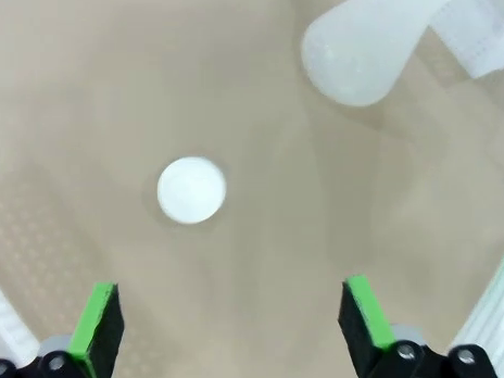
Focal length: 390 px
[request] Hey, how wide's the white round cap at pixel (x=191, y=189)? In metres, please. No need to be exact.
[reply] about 0.05 m
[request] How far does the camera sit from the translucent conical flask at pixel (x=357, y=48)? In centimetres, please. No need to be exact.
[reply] about 32 cm
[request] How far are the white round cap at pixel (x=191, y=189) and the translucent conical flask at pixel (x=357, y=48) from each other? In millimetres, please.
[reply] about 190 mm
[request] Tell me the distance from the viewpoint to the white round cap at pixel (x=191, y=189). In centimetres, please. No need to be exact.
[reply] about 32 cm
